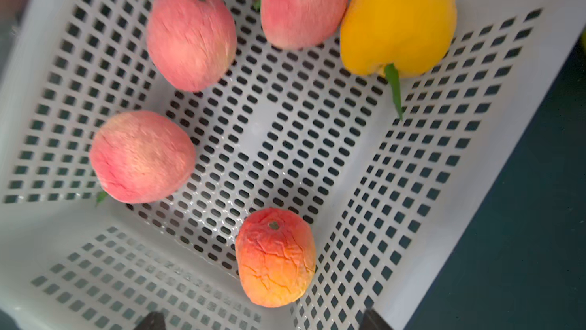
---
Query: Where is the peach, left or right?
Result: Left.
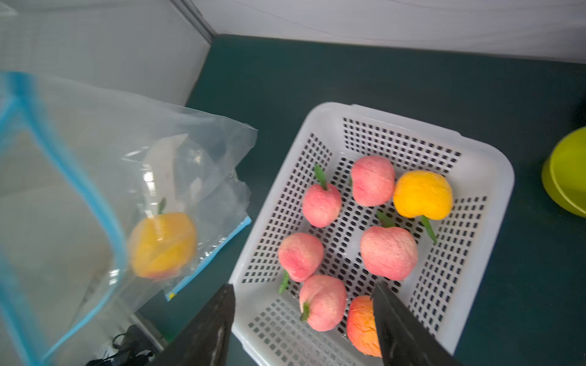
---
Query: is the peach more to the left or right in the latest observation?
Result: Right.
